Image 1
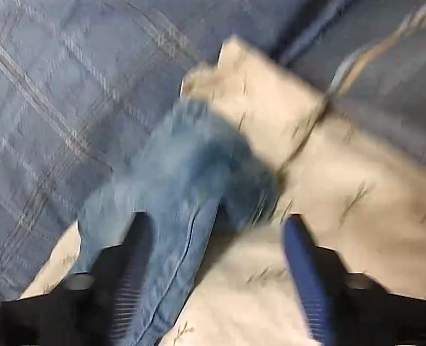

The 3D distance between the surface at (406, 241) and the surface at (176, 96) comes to 216 millimeters.
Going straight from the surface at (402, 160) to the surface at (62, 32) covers 278 millimeters.
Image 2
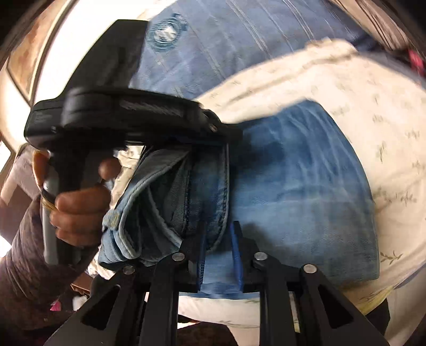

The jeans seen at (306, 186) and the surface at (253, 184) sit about 51 millimeters from each other.
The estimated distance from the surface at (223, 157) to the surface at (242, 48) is 408 millimeters.
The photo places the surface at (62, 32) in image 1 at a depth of 248 millimeters.
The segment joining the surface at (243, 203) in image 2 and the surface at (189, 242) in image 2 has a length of 72 millimeters.
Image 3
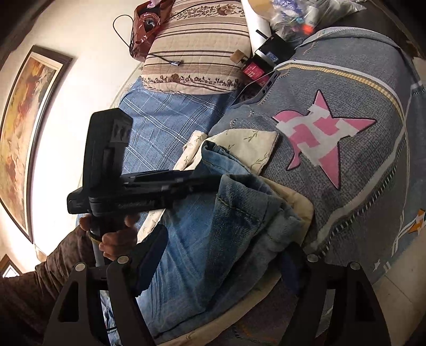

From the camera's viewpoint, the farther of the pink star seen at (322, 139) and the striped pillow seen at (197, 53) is the striped pillow.
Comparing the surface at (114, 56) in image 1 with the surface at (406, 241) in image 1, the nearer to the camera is the surface at (406, 241) in image 1.
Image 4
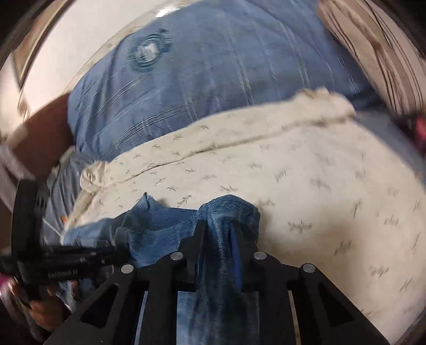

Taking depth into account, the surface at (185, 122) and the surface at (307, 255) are 382 millimeters apart.
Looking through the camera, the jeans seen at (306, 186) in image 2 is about 128 millimeters away.
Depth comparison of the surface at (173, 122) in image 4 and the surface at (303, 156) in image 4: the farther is the surface at (173, 122) in image 4.
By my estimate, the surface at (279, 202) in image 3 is 94 millimeters from the camera.
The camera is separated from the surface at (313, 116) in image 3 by 127 millimeters.
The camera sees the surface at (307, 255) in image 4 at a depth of 110 millimeters.
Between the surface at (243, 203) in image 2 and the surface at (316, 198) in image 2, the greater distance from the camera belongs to the surface at (243, 203) in image 2.
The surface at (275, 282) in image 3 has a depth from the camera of 88 millimeters.
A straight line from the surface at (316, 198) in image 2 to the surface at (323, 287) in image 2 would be 80 millimeters long.
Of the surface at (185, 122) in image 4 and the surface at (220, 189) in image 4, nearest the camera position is the surface at (220, 189) in image 4.
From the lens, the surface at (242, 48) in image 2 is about 355 millimeters away.
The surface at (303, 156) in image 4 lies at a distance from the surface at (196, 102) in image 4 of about 291 millimeters.
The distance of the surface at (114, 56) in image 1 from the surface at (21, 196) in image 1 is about 199 millimeters.
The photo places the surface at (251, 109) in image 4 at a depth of 307 millimeters.
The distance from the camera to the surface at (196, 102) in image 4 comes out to 369 millimeters.
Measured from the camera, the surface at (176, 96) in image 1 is 275 millimeters away.
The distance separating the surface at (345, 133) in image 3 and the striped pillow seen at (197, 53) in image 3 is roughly 392 millimeters.
